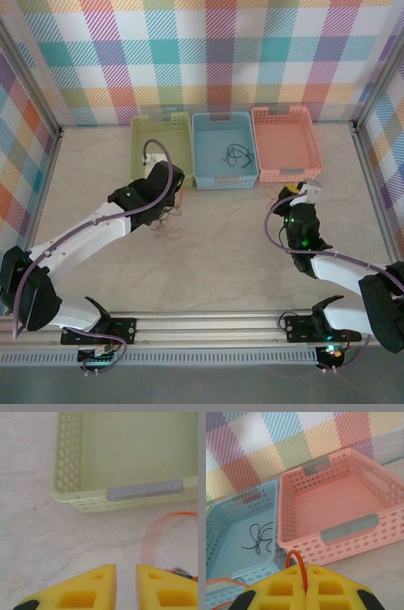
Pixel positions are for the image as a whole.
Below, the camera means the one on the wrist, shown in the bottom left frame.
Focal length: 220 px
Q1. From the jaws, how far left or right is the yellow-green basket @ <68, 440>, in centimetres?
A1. Estimate: 7.9 centimetres left.

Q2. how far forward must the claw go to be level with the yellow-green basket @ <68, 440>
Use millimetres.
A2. It's 244 millimetres.

